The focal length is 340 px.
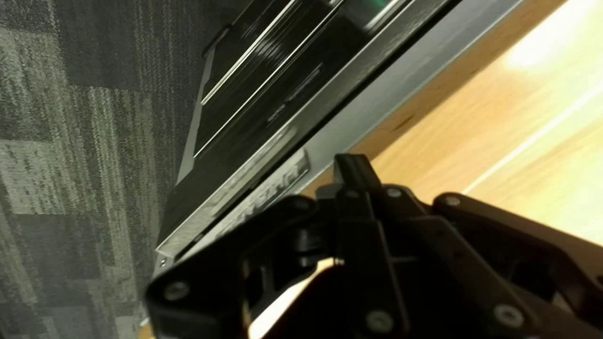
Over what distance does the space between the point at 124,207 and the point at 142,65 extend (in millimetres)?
527

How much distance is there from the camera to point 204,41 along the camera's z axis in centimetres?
92.8

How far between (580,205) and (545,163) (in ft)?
0.185

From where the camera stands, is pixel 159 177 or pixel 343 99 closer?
pixel 343 99

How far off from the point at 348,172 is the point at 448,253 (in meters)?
0.064

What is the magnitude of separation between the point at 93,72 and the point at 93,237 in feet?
2.082

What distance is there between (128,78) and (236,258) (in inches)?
39.82

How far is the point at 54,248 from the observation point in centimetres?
125.3

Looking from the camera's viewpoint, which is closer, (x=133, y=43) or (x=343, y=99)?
(x=343, y=99)

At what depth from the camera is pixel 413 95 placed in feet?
0.587

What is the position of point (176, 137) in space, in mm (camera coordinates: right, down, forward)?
(-400, -89, 1077)

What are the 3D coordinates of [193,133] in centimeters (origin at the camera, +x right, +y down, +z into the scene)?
(-14.9, -4.4, 46.0)

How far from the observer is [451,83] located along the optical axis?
164 mm

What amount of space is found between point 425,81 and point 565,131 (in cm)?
8.0

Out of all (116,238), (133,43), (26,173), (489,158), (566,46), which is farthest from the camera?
(116,238)

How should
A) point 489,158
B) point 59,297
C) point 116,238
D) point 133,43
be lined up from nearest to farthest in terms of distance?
1. point 489,158
2. point 133,43
3. point 116,238
4. point 59,297

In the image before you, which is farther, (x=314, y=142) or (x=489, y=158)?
(x=314, y=142)

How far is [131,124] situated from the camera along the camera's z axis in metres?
1.031

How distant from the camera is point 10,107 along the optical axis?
948mm

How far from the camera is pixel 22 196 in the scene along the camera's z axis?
110.9 centimetres

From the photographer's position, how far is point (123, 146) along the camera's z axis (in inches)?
42.02

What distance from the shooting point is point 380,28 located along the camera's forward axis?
0.692 feet

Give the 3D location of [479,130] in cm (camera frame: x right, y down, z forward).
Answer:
(8.9, -1.8, 17.4)
